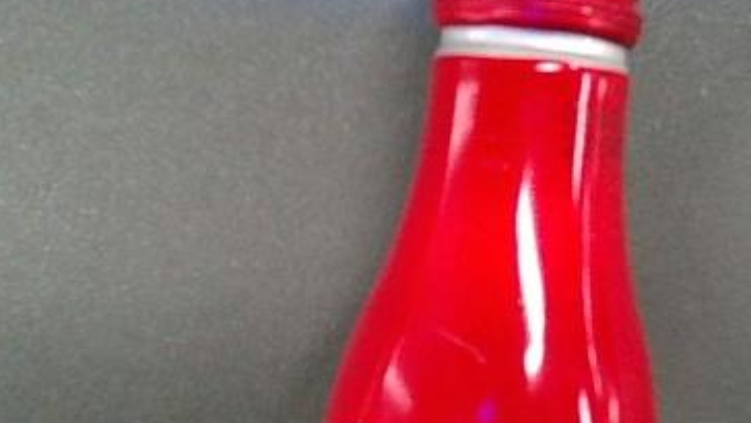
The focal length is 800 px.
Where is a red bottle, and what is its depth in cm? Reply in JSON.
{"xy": [487, 355], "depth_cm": 10.3}
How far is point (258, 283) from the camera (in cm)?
14.1
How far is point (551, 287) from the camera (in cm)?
10.5
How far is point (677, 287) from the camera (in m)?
0.146
